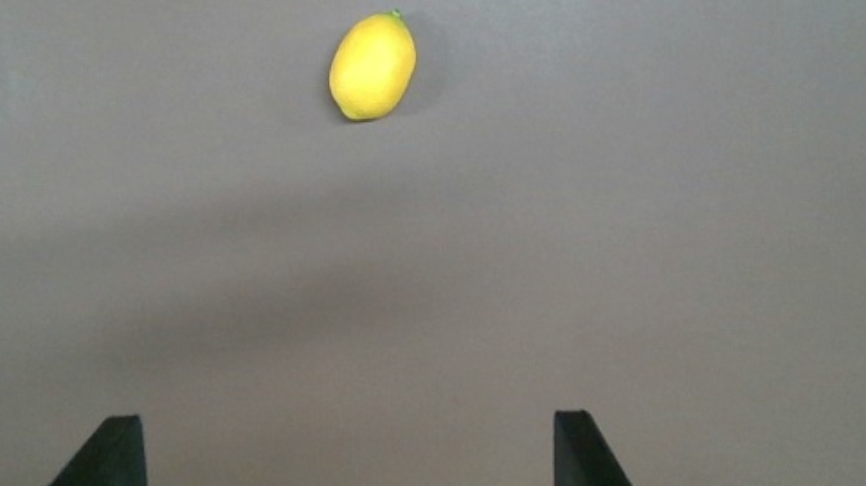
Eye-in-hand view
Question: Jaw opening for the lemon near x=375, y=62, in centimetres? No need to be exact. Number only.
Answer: 6

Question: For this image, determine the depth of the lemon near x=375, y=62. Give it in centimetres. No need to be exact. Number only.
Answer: 53

